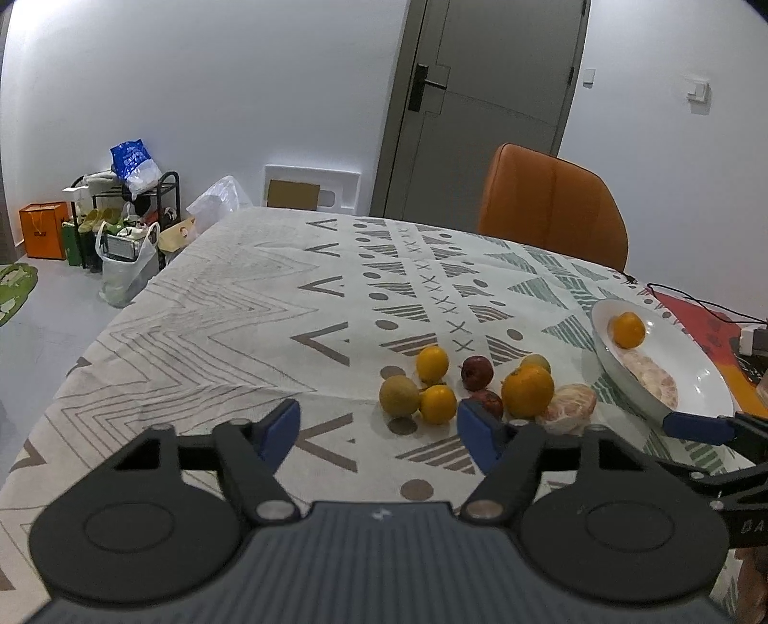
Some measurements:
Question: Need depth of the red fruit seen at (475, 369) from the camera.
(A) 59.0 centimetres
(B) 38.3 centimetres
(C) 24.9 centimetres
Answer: C

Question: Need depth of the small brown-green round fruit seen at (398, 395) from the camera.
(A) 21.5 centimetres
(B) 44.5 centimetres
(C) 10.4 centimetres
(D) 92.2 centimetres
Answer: A

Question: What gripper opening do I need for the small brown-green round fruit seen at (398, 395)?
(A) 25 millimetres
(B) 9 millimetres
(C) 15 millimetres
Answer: A

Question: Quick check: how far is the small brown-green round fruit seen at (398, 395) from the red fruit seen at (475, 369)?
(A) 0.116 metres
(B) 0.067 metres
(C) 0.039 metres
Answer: B

